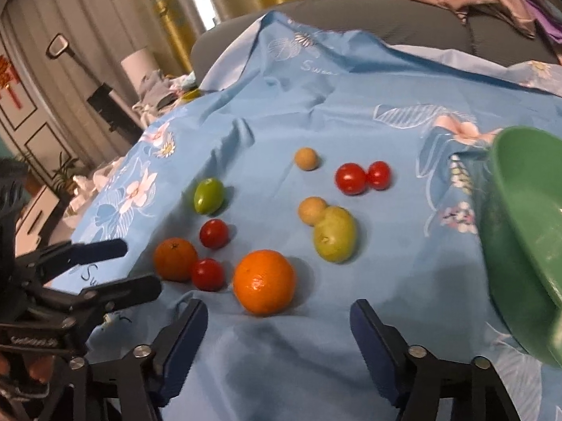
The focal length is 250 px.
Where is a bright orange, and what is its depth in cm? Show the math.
Pixel: (263, 281)
Edges: (245, 255), (284, 310)
Apparent size = sqrt((284 - 245)^2 + (310 - 255)^2) = 67 px
Real size: about 4.6 cm
Distance from the camera = focal length * real size / apparent size = 250 * 4.6 / 67 = 17.2 cm
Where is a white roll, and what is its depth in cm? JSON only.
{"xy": [140, 64], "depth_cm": 79.6}
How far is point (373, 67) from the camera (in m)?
0.41
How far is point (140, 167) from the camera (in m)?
0.39
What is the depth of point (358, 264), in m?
0.18
